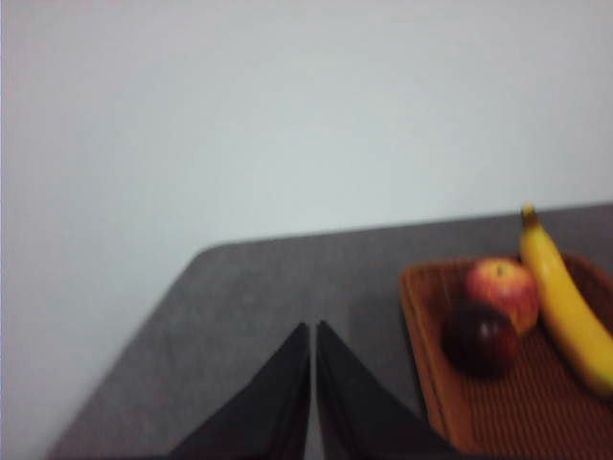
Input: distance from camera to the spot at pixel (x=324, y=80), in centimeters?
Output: Estimated at 67.8 cm.
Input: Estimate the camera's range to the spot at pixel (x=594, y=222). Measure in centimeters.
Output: It's roughly 66.0 cm from the lens.
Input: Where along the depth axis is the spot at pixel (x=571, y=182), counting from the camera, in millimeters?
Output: The camera is 723 mm from the spot at pixel (x=571, y=182).
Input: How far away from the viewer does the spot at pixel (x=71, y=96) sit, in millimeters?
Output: Its depth is about 695 mm.
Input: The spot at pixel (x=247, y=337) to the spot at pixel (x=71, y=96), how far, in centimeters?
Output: Approximately 49.2 cm.
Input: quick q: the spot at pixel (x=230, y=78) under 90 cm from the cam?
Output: yes
